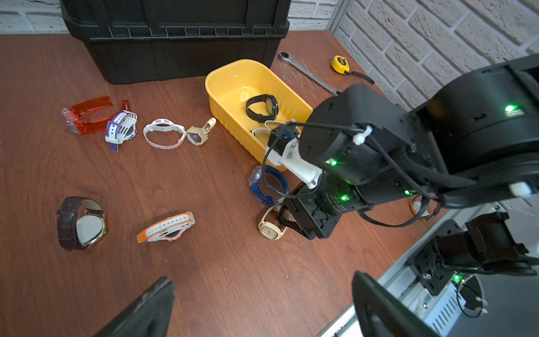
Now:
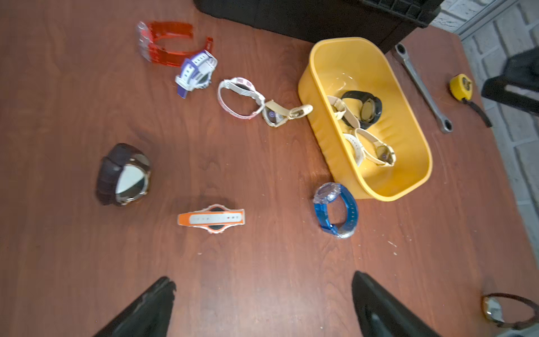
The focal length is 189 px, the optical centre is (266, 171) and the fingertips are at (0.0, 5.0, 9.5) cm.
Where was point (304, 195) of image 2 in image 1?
[242, 184]
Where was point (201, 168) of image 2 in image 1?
[148, 197]
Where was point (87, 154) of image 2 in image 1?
[46, 222]
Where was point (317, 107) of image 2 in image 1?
[225, 118]
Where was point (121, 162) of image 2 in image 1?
[73, 208]
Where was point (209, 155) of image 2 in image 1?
[152, 185]
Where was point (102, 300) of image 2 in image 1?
[91, 328]
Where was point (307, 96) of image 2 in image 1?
[217, 113]
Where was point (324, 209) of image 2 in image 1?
[257, 187]
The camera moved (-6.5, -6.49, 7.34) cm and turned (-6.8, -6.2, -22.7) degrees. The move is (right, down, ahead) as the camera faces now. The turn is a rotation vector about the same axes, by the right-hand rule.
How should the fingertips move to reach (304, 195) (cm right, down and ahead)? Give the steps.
In image 1: (242, 184)
Lens distortion: small
Corrected for the turn = (242, 184) rotated by (6.8, 6.2, 22.7) degrees = (263, 156)
Disparity in x = 263 - 304 = -41 px
Pixels from centre = 263 - 266 = -3 px
Depth = (focal length * move right - pixels from centre * move ahead) / disparity = (189 * (-6.5) - (-3) * 7.34) / (-41) = (-1228.5 - (-22.02)) / (-41) = -1206.48 / (-41) = 29.4 cm
Right of the camera ≈ 6.0 cm
Down from the camera ≈ 3.4 cm
Offset = (right, down, depth) - fingertips = (6.0, 3.4, 29.4) - (0.0, 5.0, 9.5) = (6.0, -1.6, 19.9) cm
Would closing now pinch that exact spot? no
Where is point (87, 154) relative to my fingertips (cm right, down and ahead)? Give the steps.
In image 1: (46, 222)
Lens distortion: small, but non-square pixels can throw off triangulation
Depth by eye ≈ 22.1 cm
Right of the camera = (x - centre x) * depth / focal length = (87 - 266) * 22.1 / 189 = -20.9 cm
Down from the camera = (y - centre y) * depth / focal length = (154 - 171) * 22.1 / 189 = -2.0 cm
Offset = (right, down, depth) - fingertips = (-20.9, -2.0, 22.1) - (0.0, 5.0, 9.5) = (-20.9, -7.0, 12.6) cm
Would closing now pinch that exact spot? no
